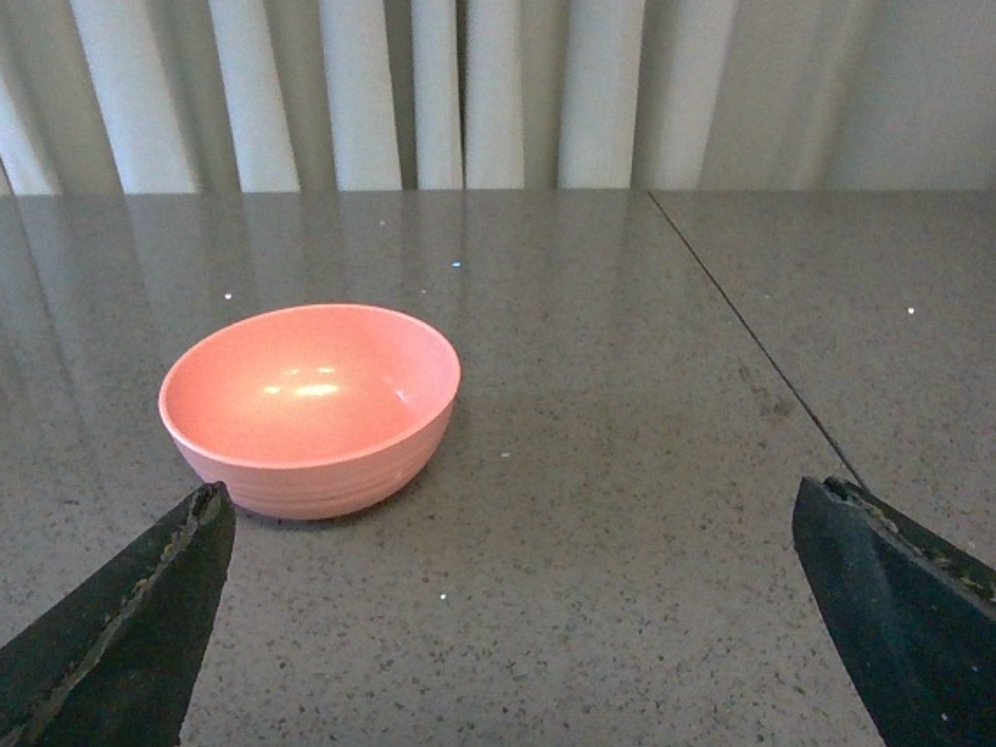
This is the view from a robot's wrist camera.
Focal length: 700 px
- Any idea how wide the bowl located at 305,406 is?
1: 51 mm 2: 120 mm 3: 78 mm 4: 33 mm
- 2
- If I'm looking through this camera, how far away is the bowl located at 305,406?
1: 377 mm 2: 164 mm 3: 573 mm 4: 248 mm
- 1
